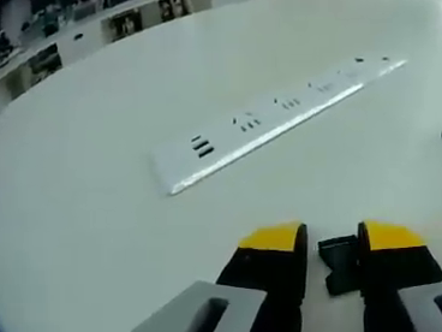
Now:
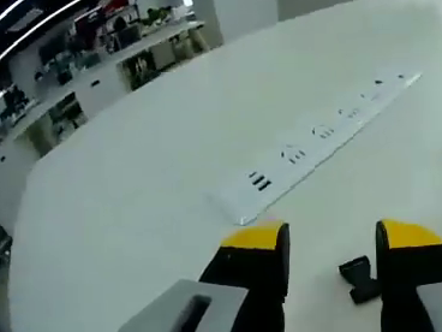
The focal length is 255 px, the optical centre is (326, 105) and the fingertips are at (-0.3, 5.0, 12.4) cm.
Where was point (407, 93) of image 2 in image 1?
[389, 77]
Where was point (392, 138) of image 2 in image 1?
[363, 120]
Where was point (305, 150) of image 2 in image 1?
[261, 119]
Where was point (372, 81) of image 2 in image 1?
[353, 58]
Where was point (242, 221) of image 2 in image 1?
[174, 190]
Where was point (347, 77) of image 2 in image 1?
[326, 53]
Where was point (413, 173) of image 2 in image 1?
[383, 162]
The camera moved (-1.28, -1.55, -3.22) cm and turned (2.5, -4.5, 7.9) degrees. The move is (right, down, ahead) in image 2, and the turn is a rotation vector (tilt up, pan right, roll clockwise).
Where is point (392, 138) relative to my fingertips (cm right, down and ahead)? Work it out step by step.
Match in image 1: (363, 120)
Lens distortion: too large to triangulate
Estimated depth ~ 23.4 cm
Right of the camera ~ 6.2 cm
Down from the camera ~ 3.2 cm
Offset = (right, down, depth) - fingertips = (6.2, 3.2, 23.4) - (-0.3, 5.0, 12.4) = (6.5, -1.8, 11.0) cm
Would closing now pinch that exact spot? no
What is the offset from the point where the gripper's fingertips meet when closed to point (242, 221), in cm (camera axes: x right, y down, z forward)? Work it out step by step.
Match in image 1: (174, 190)
Lens distortion: too large to triangulate
Estimated depth ~ 17.7 cm
Right of the camera ~ -6.6 cm
Down from the camera ~ 9.1 cm
Offset = (right, down, depth) - fingertips = (-6.6, 9.1, 17.7) - (-0.3, 5.0, 12.4) = (-6.3, 4.1, 5.3) cm
Would closing now pinch that exact spot? no
